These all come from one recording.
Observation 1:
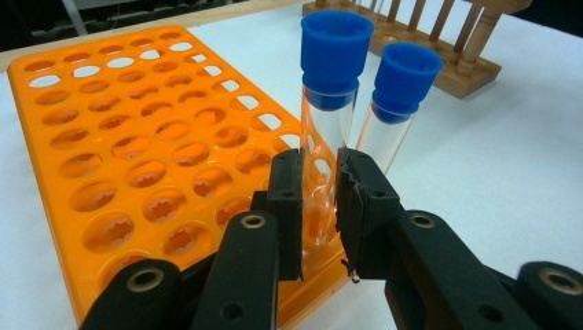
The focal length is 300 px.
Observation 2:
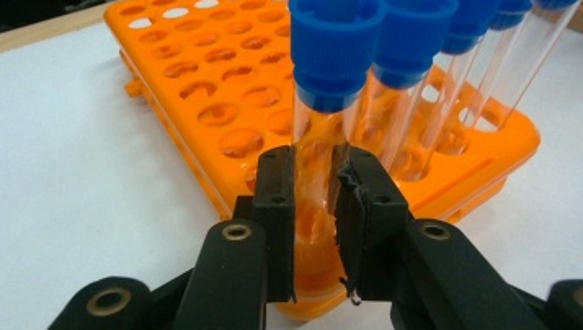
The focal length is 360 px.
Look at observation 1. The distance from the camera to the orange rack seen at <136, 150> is 15 centimeters.
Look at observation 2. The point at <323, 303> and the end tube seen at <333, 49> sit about 9 centimeters from each other.
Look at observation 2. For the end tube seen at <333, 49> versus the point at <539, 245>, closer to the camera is the end tube seen at <333, 49>.
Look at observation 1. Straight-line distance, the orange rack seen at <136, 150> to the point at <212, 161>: 4 centimeters.
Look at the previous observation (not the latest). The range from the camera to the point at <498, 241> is 18 centimeters.
